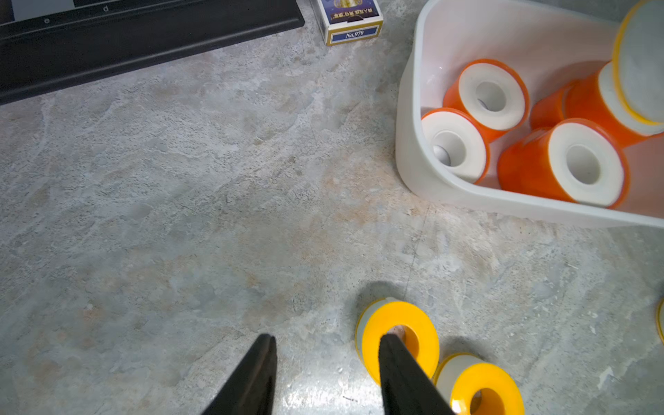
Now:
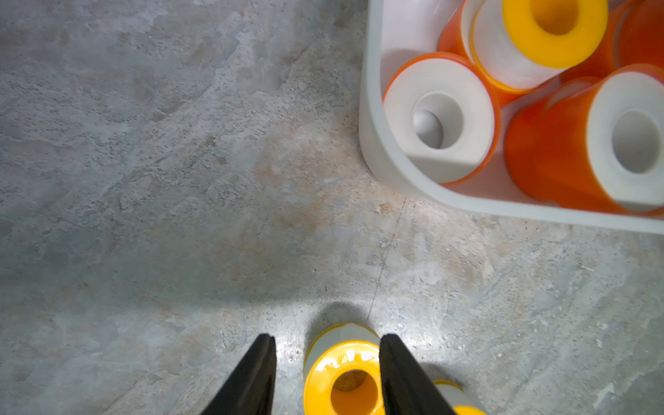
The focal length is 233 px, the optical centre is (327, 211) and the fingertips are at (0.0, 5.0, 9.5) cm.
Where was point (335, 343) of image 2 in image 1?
[380, 313]
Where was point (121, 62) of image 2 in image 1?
[237, 107]
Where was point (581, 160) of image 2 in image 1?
[548, 175]
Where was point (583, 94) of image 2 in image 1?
[544, 135]
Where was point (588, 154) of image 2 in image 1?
[552, 171]
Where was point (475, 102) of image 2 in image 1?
[472, 138]
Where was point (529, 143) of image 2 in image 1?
[514, 166]
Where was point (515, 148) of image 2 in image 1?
[504, 171]
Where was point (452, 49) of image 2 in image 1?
[453, 106]
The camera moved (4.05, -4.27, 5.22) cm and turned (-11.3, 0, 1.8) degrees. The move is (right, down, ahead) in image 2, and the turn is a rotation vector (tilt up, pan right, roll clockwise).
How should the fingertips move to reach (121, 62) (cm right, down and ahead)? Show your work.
In image 1: (237, 107)
Lens distortion: small
Corrected for the turn = (237, 107) rotated by (11.3, 0, -1.8) degrees = (222, 49)
Shift in x = 222 - 121 = 101 px
Pixels from centre = 222 - 327 = -105 px
Depth = (focal length * move right - pixels from centre * move ahead) / shift = (233 * 4.05 - (-105) * 5.22) / 101 = (943.65 - (-548.1)) / 101 = 1491.75 / 101 = 14.8 cm
Right of the camera: about -13.1 cm
Down from the camera: about -8.9 cm
From the fingertips = (right, down, depth) - fingertips = (-13.1, -8.9, 14.8) - (0.0, 5.0, 9.5) = (-13.1, -13.9, 5.3) cm
Between the fingers? no
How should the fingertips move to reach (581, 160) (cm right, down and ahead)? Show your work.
In image 1: (548, 175)
Lens distortion: small
Corrected for the turn = (548, 175) rotated by (11.3, 0, -1.8) degrees = (558, 118)
Shift in y = 118 - 160 = -42 px
Pixels from centre = 118 - 211 = -93 px
Depth = (focal length * move down - pixels from centre * move ahead) / shift = (233 * (-4.27) - (-93) * 5.22) / (-42) = (-994.91 - (-485.46)) / (-42) = -509.45 / (-42) = 12.1 cm
Right of the camera = (x - centre x) * depth / focal length = (581 - 327) * 12.1 / 233 = 13.2 cm
Down from the camera = (y - centre y) * depth / focal length = (160 - 211) * 12.1 / 233 = -2.6 cm
From the fingertips = (right, down, depth) - fingertips = (13.2, -2.6, 12.1) - (0.0, 5.0, 9.5) = (13.2, -7.6, 2.6) cm
Between the fingers? no
